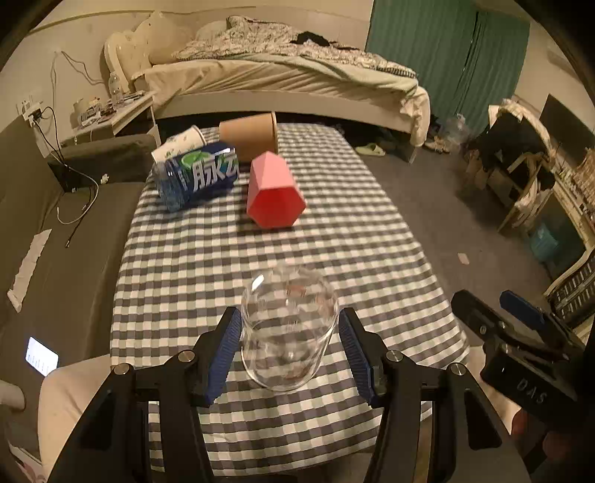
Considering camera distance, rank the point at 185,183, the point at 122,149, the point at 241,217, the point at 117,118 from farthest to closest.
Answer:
1. the point at 117,118
2. the point at 122,149
3. the point at 241,217
4. the point at 185,183

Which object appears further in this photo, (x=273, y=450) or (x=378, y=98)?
(x=378, y=98)

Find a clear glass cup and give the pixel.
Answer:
(288, 327)

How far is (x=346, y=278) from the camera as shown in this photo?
24.9cm

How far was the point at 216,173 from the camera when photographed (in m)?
0.271

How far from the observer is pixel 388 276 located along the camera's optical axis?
25.5 centimetres

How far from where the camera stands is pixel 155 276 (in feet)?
0.730

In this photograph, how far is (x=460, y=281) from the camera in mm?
889

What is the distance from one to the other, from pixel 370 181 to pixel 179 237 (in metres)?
0.312

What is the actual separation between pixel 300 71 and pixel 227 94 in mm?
441

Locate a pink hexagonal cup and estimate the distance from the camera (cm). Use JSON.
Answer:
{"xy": [273, 193], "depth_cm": 23.7}

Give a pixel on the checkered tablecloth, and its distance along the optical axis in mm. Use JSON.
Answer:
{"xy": [230, 260], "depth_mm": 247}

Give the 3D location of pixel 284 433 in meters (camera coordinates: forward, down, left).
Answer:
(0.150, 0.150, 0.004)

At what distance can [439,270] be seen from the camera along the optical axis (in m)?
0.920

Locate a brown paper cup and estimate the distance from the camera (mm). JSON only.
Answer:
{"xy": [248, 136], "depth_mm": 300}

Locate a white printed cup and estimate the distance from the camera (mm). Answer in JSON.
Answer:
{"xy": [178, 143], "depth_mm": 281}

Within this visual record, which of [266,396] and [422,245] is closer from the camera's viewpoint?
[266,396]

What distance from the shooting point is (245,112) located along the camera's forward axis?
4.259 ft

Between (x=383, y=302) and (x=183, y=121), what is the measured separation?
1.743m

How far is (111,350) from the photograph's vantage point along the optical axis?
6.53 inches

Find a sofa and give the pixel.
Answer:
(55,242)

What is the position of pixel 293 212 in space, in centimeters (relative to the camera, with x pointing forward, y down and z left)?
(26.4, -4.9, -0.5)

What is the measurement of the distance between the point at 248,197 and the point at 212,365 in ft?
0.712
